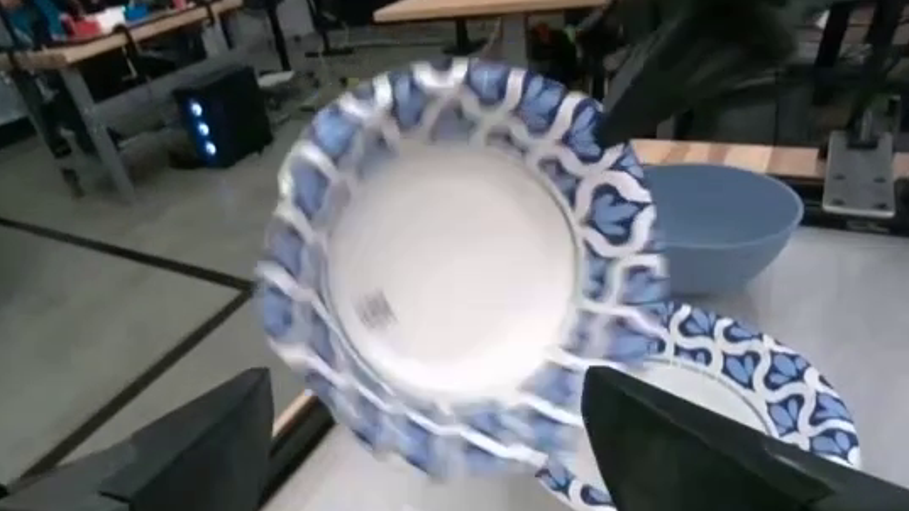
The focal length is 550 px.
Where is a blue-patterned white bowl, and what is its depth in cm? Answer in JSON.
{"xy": [461, 271], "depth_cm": 27.9}
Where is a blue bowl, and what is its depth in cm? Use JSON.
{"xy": [732, 210], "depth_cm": 47.1}
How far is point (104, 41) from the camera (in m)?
2.994
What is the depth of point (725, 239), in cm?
47.4
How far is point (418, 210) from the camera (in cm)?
27.6
